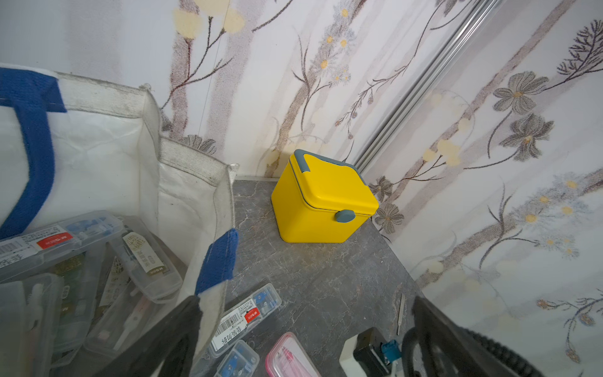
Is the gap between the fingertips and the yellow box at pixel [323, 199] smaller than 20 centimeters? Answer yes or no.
No

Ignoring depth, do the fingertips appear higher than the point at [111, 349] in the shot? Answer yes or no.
Yes

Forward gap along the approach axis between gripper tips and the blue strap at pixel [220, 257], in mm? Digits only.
53

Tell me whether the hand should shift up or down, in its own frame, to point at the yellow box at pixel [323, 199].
down

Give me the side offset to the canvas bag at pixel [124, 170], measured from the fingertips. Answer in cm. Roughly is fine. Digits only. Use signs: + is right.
-22

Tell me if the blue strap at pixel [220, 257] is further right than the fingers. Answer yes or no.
No

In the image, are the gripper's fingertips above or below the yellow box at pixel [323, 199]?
Below

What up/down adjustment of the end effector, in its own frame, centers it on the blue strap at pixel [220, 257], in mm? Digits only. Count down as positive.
24

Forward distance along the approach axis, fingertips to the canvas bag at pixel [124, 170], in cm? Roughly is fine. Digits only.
17

